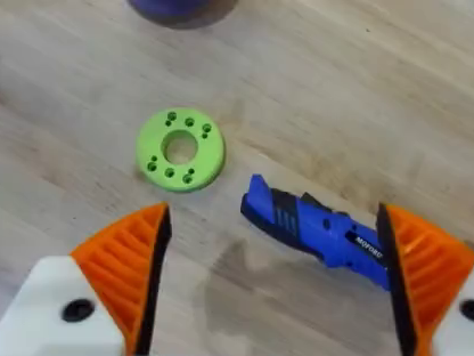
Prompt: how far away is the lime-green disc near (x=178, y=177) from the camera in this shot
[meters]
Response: ~0.421 m

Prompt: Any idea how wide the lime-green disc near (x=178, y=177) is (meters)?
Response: ~0.088 m

